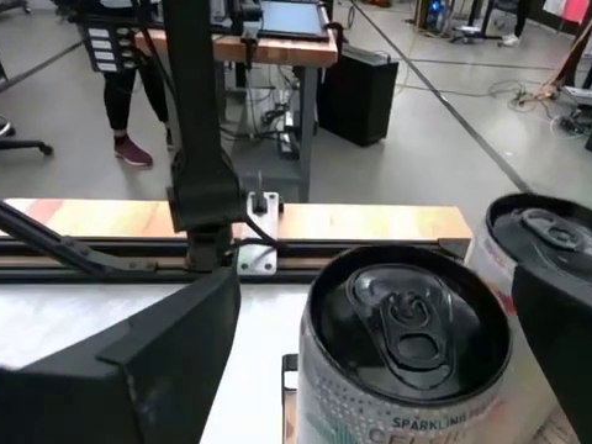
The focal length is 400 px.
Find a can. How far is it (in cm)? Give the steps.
Position in the image: (405, 332)
Opposite edges: (300, 344), (509, 344)
Size in the image = 509 - 300 = 209 px
Physical size ≈ 5.8 cm
Depth = focal length * physical size / size in the image = 400 * 5.8 / 209 = 11.1 cm
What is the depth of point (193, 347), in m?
0.08
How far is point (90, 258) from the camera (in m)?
0.48
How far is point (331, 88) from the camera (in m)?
2.73
